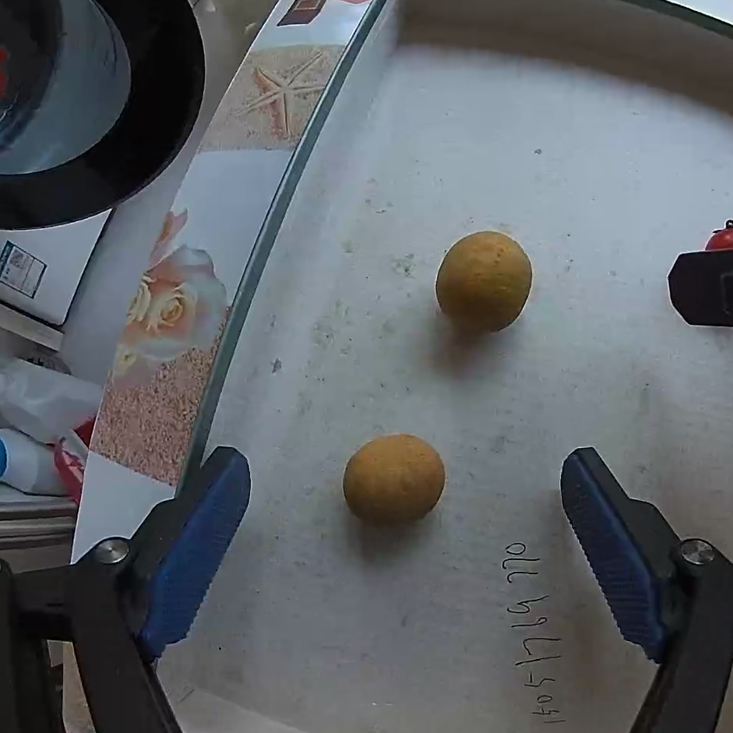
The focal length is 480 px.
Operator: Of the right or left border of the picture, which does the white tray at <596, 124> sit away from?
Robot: Left
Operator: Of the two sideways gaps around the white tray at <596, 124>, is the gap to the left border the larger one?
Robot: Yes
